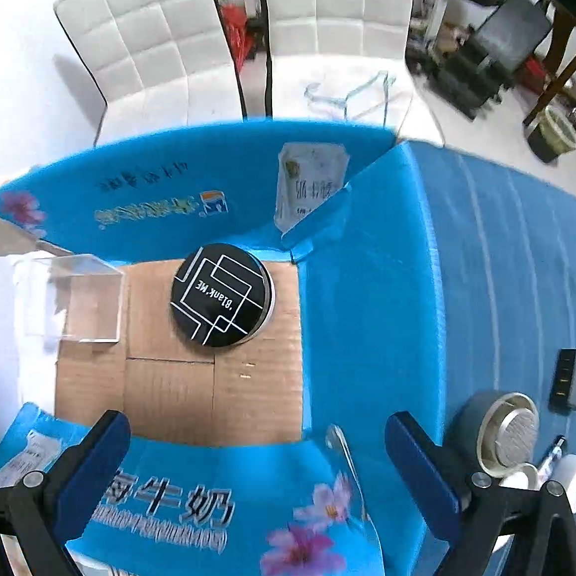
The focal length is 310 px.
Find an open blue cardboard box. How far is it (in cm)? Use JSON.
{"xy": [432, 266], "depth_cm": 11.9}
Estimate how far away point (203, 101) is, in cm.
60.6
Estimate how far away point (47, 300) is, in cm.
23.9
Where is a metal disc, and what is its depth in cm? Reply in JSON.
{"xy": [502, 431], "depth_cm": 16.0}
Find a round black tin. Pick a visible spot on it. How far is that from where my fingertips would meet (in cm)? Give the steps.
Where the fingertips would meet: at (259, 410), depth ~ 12.9 cm
Round black tin: at (222, 301), depth ~ 20.5 cm
Ahead = object depth - fingertip depth = 20.5 - 12.9 = 7.6 cm
Right of the fingertips ~ -2.5 cm
Down from the fingertips ~ -5.3 cm
Straight-line distance = sqrt(ahead**2 + right**2 + down**2) = sqrt(7.6**2 + (-2.5)**2 + (-5.3)**2) = 9.6 cm
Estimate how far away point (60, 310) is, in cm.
24.9
